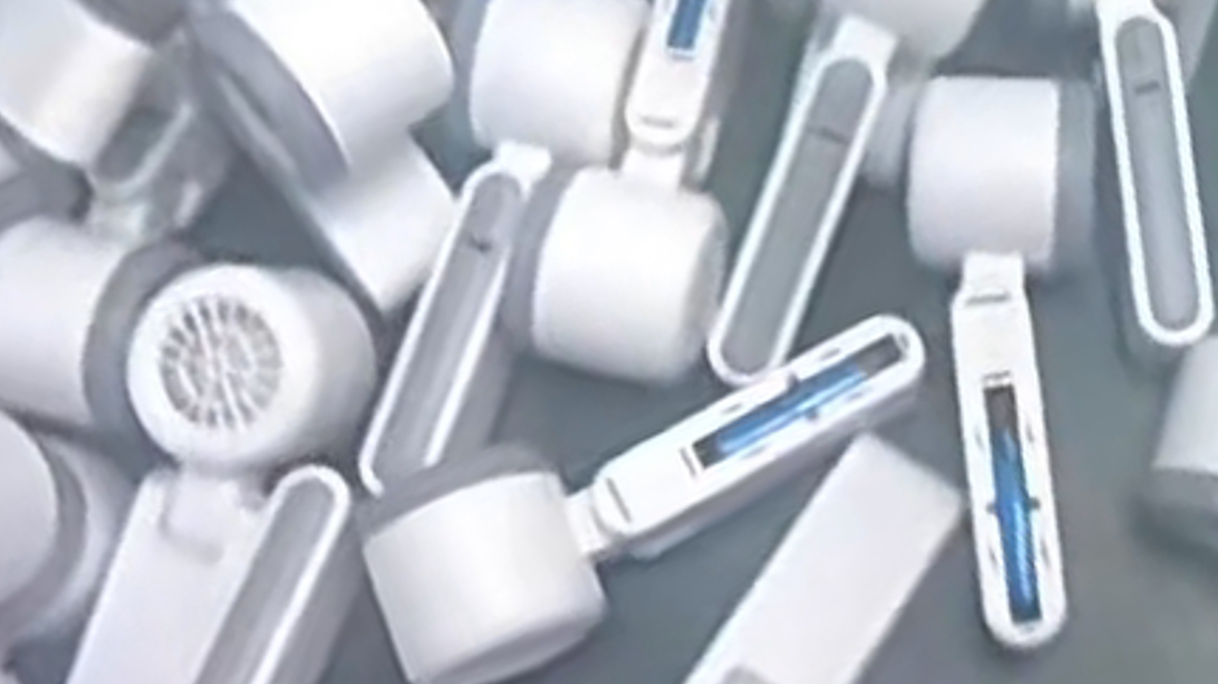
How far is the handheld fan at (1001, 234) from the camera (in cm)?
55.7
